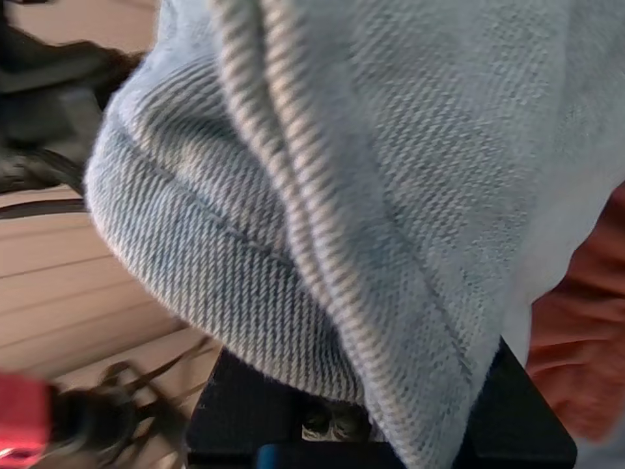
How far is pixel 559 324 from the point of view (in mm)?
293

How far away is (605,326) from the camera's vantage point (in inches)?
11.39

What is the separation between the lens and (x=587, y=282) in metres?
0.292

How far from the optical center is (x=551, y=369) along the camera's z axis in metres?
0.303

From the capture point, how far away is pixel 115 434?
61.1cm

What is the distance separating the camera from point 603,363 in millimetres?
292

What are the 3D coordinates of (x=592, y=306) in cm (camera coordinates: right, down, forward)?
(19.8, 5.1, 29.0)

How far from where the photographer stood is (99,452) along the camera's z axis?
0.596 m

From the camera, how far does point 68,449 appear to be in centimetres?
54.8

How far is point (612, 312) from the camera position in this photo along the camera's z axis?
0.287 metres
